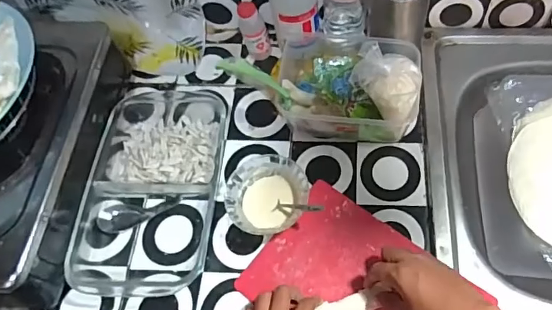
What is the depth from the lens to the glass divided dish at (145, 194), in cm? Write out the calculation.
Edge pixels: (166, 90), (128, 297)
Physical span across the view ≈ 30.2 cm
Span in pixels = √((166 - 128)² + (297 - 90)²) = 210 px
Focal length ≈ 450 px
Distance = focal length × physical span / span in pixels = 450 × 30.2 / 210 = 64.7 cm
